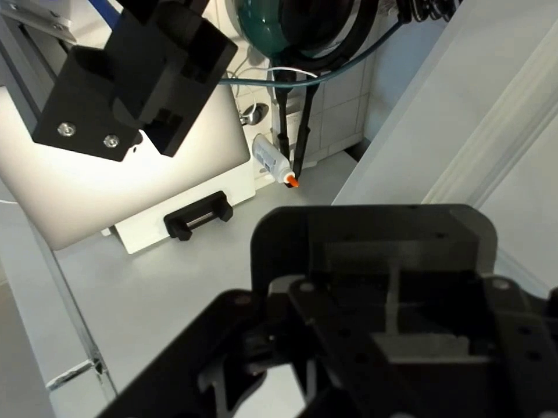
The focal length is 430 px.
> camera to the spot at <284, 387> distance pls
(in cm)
68.2 cm.
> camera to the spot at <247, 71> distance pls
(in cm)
74.9 cm.
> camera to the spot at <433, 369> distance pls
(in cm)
9.1 cm.
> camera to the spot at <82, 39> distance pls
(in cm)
55.4 cm.
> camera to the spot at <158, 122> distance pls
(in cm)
31.7 cm.
